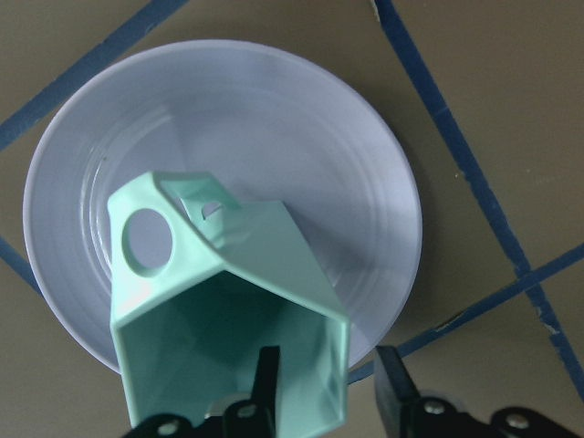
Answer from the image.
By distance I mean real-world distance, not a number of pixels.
Euclidean distance point (x=270, y=402) to point (x=550, y=277): 213 millimetres
depth to point (x=467, y=279): 255 millimetres
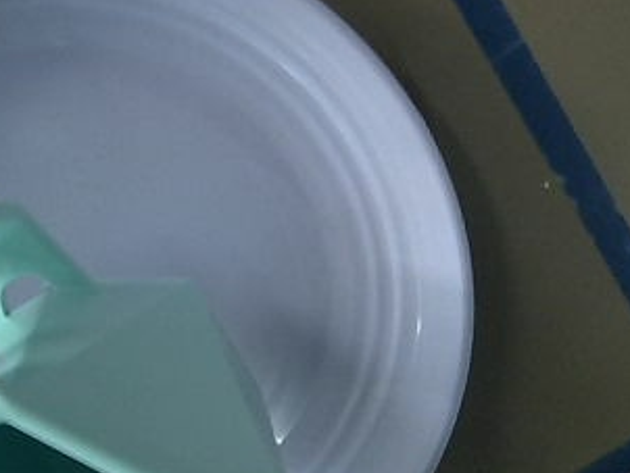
Euclidean distance point (x=74, y=98) to point (x=15, y=388): 125 millimetres
depth to point (x=280, y=311): 256 millimetres
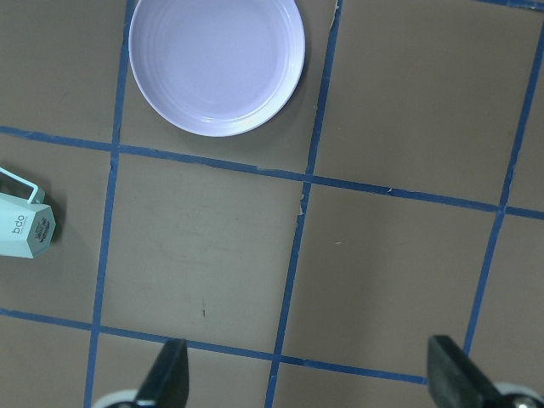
Euclidean distance point (x=299, y=274) to point (x=469, y=21): 362 millimetres
depth to point (x=320, y=190): 487 millimetres
